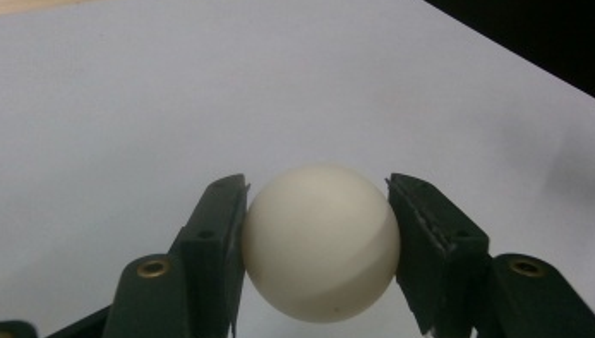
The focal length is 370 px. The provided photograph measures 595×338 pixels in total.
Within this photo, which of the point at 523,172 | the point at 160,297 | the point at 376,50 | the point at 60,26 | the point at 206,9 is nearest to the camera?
the point at 160,297

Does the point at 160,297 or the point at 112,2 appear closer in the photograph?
the point at 160,297

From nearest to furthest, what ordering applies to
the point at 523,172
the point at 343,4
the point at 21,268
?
the point at 21,268
the point at 523,172
the point at 343,4

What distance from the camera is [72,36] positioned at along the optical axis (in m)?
0.274

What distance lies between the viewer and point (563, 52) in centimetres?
76.3

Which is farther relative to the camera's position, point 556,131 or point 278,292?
point 556,131

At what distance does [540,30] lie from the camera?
2.539 feet

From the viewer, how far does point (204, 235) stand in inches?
2.92

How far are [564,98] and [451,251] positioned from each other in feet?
1.518

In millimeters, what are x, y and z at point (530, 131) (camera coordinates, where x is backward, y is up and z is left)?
(-364, 36, -221)

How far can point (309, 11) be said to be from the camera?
40.7 centimetres

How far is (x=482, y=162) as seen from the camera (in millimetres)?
309

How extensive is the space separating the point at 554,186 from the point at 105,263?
338 millimetres

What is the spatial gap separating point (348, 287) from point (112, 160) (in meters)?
0.182

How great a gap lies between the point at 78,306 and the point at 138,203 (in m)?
0.059

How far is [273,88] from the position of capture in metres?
0.298

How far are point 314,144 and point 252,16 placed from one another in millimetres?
174

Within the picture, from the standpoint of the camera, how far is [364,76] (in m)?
0.348

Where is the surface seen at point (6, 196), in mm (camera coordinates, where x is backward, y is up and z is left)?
(-180, -14, 147)

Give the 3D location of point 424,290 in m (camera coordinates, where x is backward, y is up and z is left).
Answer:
(-0.077, -0.025, -0.026)

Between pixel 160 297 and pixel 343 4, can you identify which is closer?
pixel 160 297

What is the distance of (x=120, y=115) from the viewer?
0.775 ft

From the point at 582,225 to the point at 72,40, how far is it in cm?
40.9
